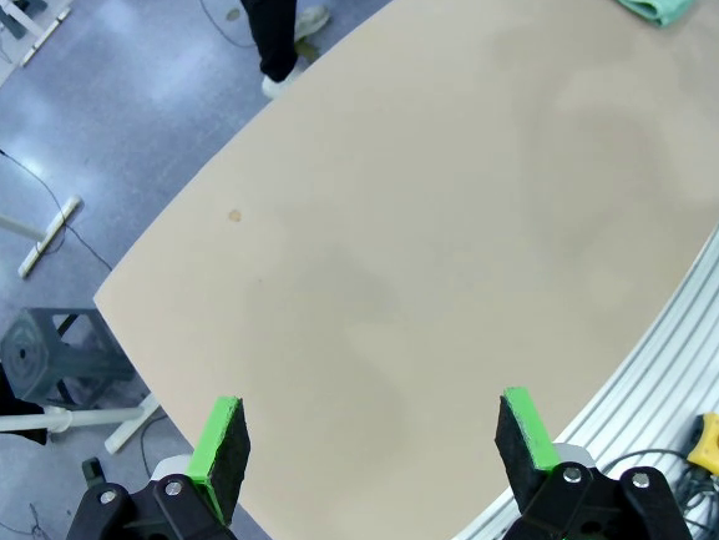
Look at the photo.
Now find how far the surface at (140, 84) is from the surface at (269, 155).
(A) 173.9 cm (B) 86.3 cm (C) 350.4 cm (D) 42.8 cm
A
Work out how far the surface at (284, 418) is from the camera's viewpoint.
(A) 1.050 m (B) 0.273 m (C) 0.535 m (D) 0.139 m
C
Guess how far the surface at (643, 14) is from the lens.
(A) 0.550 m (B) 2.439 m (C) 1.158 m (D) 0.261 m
A
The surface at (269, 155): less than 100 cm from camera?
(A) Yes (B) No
A
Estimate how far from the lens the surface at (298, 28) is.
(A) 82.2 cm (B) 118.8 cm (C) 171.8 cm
C
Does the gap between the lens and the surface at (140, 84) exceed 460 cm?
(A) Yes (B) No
B
